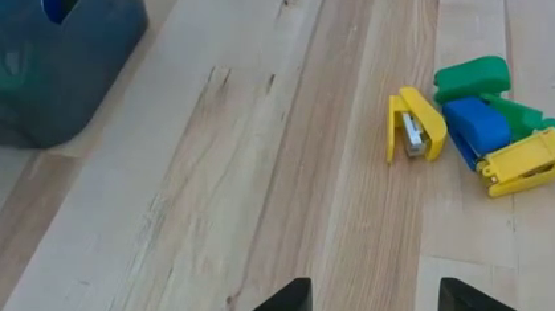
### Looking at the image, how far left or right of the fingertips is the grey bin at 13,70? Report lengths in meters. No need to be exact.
left by 0.16 m

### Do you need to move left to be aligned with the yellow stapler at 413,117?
no

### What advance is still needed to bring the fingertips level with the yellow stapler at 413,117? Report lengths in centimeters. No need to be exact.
~13 cm

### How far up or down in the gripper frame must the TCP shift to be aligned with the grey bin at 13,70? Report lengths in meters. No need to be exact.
up by 0.05 m

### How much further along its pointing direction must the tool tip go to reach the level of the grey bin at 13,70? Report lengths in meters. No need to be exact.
~0.11 m

